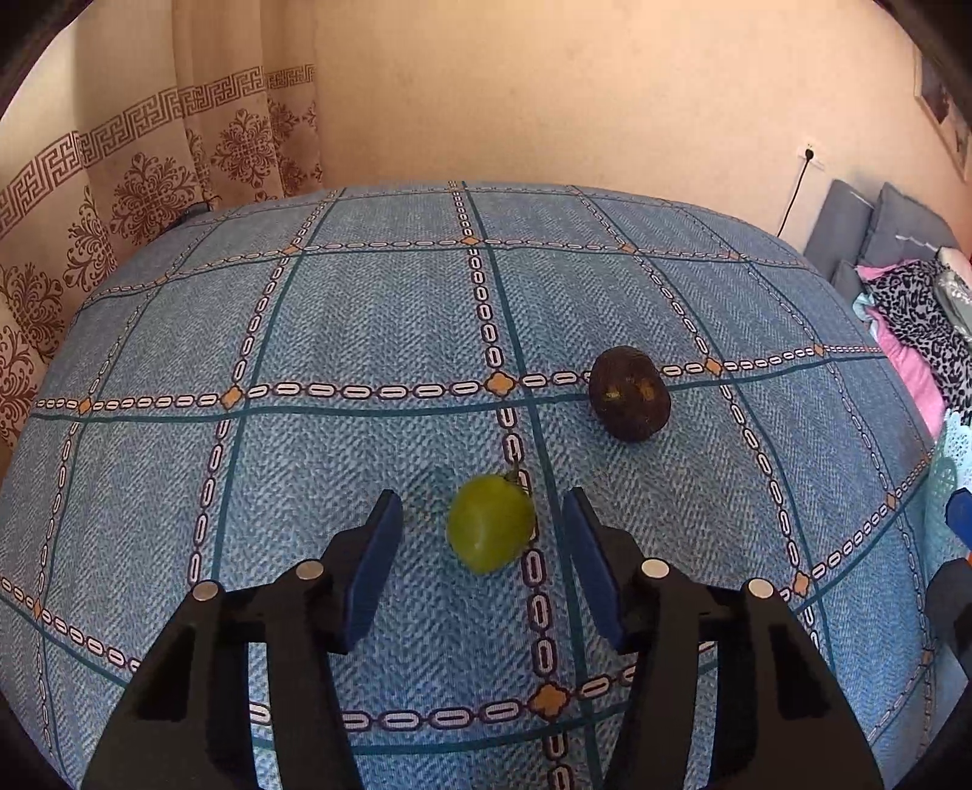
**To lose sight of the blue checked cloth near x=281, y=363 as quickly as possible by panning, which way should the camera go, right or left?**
right

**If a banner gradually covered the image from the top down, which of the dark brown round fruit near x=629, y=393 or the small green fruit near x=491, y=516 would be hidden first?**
the dark brown round fruit

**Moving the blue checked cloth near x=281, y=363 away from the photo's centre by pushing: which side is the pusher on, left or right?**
right

